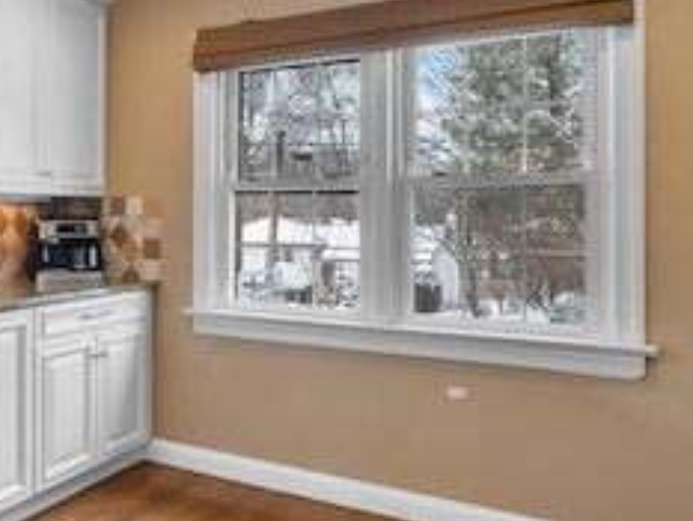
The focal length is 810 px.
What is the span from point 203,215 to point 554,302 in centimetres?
153

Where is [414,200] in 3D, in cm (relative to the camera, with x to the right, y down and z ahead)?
(24, -26, 359)

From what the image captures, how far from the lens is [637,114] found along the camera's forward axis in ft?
10.5

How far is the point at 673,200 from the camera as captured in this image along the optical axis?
10.5ft

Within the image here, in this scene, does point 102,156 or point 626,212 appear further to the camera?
point 102,156

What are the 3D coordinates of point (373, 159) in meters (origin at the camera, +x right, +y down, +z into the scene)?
(0.08, -0.44, 3.60)

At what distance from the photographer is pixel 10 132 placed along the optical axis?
131 inches

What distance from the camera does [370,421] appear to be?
11.9 ft

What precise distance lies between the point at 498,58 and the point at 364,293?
3.58 feet

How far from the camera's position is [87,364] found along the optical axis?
3.43 metres

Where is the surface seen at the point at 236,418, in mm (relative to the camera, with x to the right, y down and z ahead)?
(-538, 735, 3832)

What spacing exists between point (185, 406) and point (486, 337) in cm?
145

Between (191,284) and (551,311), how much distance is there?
155 cm

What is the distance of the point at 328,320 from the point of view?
364 cm

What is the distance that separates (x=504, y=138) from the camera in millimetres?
3456

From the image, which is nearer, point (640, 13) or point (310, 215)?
point (640, 13)

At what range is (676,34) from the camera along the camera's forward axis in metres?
3.17

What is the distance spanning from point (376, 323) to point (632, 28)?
1.45 meters

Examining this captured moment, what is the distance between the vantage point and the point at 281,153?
12.5ft

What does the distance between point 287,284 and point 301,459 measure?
78 centimetres

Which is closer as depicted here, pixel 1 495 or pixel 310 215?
pixel 1 495
